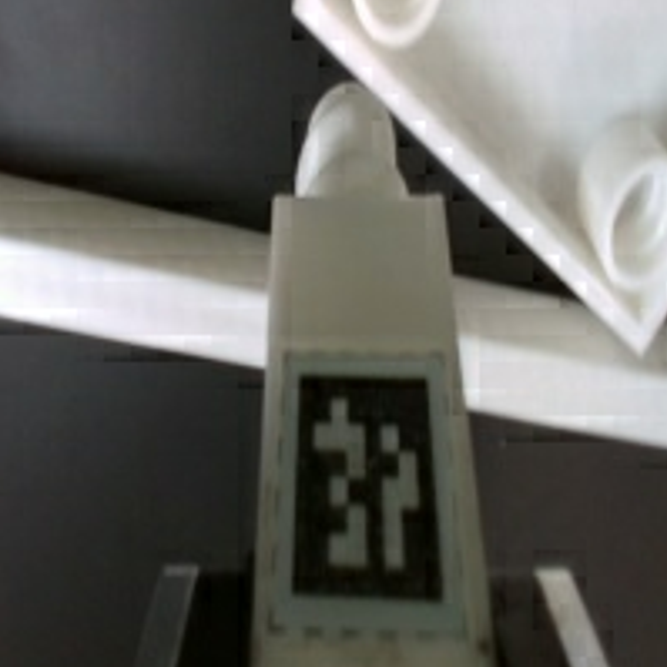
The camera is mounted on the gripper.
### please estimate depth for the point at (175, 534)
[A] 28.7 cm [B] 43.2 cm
A

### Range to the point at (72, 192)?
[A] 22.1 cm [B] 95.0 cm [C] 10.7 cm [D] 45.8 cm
A

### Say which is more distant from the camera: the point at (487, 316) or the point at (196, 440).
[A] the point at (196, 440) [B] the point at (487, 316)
A

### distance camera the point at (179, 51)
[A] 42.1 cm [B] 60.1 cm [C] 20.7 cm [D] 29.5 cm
C

